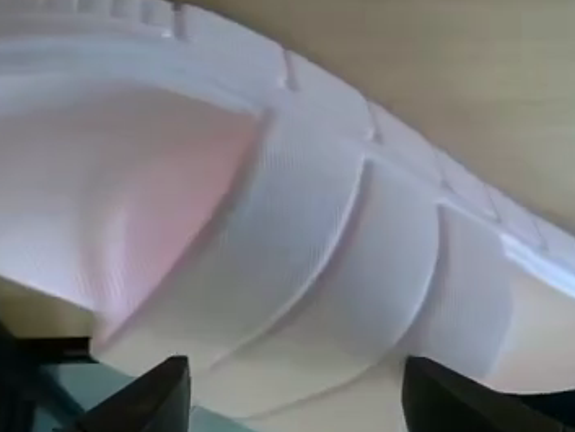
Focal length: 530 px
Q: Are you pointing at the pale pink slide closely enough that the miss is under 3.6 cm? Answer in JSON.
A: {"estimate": false}
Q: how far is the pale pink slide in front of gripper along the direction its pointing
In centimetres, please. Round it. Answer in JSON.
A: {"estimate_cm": 2}
